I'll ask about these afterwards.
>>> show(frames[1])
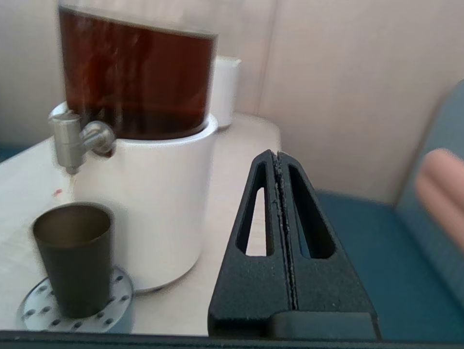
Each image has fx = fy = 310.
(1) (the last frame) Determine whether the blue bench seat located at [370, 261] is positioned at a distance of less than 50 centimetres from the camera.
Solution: nope
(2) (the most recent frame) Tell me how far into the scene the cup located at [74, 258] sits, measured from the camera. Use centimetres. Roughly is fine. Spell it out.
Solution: thirty-one centimetres
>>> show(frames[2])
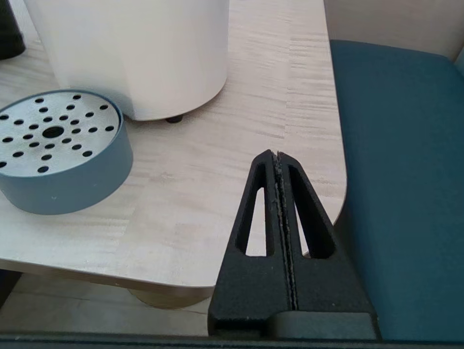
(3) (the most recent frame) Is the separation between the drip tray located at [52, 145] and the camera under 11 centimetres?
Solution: nope
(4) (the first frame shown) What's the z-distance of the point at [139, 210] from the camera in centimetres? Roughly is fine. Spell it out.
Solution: thirty-nine centimetres
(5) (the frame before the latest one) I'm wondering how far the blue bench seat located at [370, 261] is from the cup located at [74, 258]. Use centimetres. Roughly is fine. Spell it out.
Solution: ninety-eight centimetres
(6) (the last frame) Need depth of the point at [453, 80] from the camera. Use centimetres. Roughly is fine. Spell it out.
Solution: ninety-eight centimetres
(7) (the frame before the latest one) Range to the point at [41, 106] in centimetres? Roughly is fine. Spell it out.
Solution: one hundred forty-five centimetres
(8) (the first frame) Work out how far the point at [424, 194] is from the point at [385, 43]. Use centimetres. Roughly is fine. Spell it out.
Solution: sixty centimetres
